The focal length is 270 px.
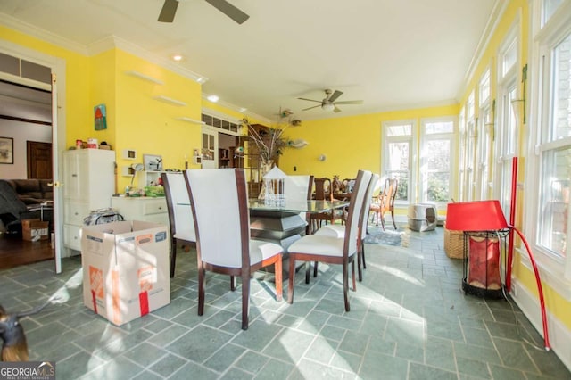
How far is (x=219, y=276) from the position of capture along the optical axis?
2.75 m

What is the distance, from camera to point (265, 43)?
3.65 m

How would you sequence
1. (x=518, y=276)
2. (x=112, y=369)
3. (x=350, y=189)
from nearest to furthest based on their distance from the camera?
1. (x=112, y=369)
2. (x=518, y=276)
3. (x=350, y=189)

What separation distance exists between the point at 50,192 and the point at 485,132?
8.77 m

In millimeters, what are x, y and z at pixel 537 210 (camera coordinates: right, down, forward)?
(1771, 141, 1905)

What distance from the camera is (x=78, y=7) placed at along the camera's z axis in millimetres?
2859

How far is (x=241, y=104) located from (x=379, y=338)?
595cm

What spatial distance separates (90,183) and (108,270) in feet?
6.81

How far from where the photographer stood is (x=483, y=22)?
3.16 metres

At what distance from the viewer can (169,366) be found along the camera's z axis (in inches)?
56.0

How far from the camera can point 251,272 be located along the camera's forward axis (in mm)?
1829

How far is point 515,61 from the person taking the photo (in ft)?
8.25

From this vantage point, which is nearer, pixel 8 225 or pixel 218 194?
pixel 218 194

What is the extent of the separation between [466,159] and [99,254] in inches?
214

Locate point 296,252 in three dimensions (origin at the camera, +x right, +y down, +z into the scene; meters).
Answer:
(0.09, 0.50, 2.16)

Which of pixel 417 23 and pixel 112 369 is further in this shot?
pixel 417 23

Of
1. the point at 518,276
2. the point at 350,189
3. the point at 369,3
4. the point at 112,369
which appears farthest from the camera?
the point at 350,189

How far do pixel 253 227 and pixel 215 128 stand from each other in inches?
162

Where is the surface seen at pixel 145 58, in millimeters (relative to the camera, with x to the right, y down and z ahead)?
(-1997, -1882, 3879)

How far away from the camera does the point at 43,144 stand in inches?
295

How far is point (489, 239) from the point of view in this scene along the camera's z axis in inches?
87.7

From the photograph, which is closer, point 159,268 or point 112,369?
point 112,369

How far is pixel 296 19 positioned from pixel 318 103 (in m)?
3.48
